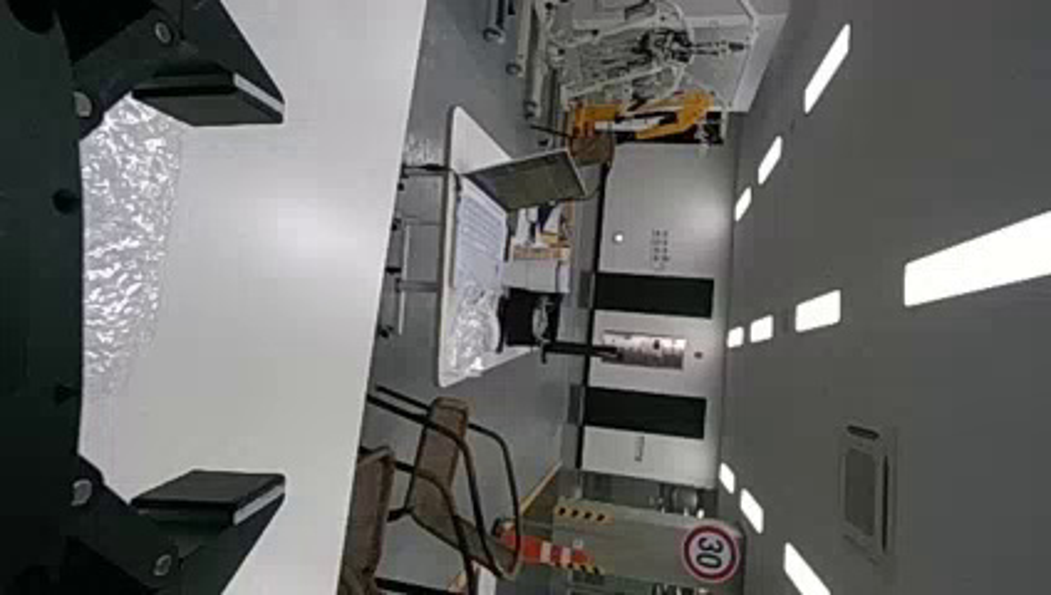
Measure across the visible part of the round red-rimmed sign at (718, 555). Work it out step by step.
True span ~ 45.6 cm
Opposite edges: (682, 555), (739, 555)
Span in the image = 739 - 682 = 57 px
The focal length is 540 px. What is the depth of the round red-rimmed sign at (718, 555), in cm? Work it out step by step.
Depth = focal length * true span / span in the image = 540 * 45.6 / 57 = 432.0 cm
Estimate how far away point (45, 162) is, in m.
0.125
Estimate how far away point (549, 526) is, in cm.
766.4
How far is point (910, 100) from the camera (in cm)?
357.5
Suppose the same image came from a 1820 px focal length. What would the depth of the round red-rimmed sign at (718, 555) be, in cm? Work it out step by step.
Depth = focal length * true span / span in the image = 1820 * 45.6 / 57 = 1456.0 cm
